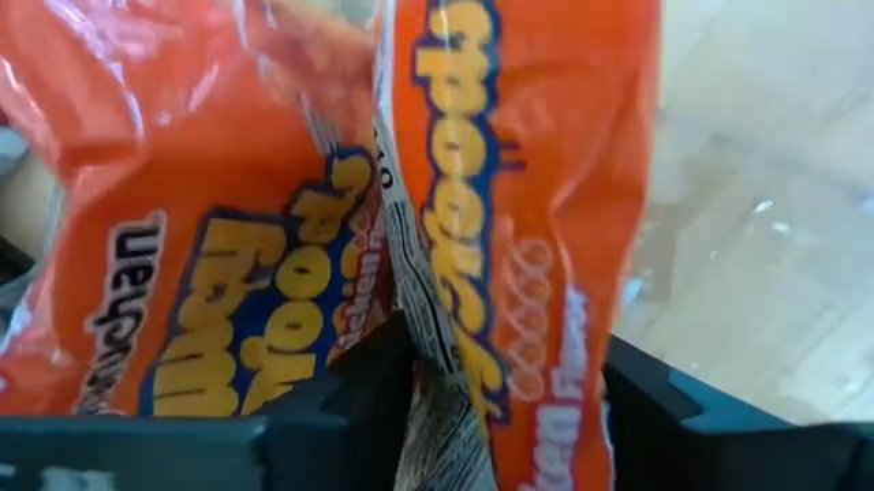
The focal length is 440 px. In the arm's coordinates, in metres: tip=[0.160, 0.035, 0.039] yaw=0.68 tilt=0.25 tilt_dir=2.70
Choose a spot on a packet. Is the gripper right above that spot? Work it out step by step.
Packet: pixel (208, 288)
Where the gripper would land: (481, 327)
Gap right in the image ~ -0.044 m
Gap up in the image ~ 0.017 m
Image right, in the arm's axes = (cos(yaw), sin(yaw)) = (cos(0.68), sin(0.68)) = (0.778, 0.629)
Image up, in the arm's axes = (-sin(yaw), cos(yaw)) = (-0.629, 0.778)
Move = gap right * image right + gap up * image up = -0.044 * (0.778, 0.629) + 0.017 * (-0.629, 0.778) = (-0.045, -0.014) m
Goal = tip + move = (0.160, 0.035) + (-0.045, -0.014) = (0.115, 0.021) m
Length of the move = sqrt((-0.045)**2 + (-0.014)**2) = 0.047 m
Lined up (within 0.02 m)? 0.047 >= 0.02, so no
